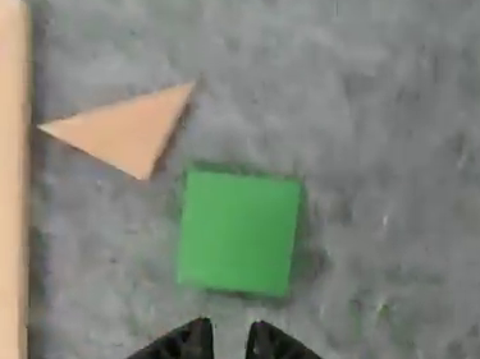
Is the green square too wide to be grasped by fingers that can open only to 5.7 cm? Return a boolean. false
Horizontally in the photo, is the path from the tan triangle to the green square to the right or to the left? right
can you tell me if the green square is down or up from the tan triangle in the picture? down
